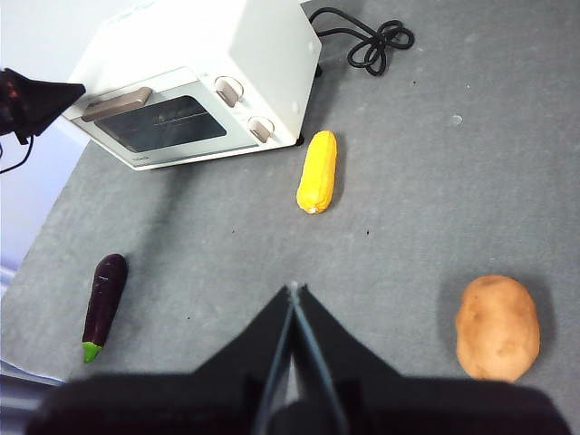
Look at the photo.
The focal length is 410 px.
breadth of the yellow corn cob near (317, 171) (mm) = 45
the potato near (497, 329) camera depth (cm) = 32.5
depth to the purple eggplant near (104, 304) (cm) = 63.0
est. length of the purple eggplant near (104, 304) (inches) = 6.4
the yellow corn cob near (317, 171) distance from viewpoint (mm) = 532
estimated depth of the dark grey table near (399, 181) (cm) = 50.7
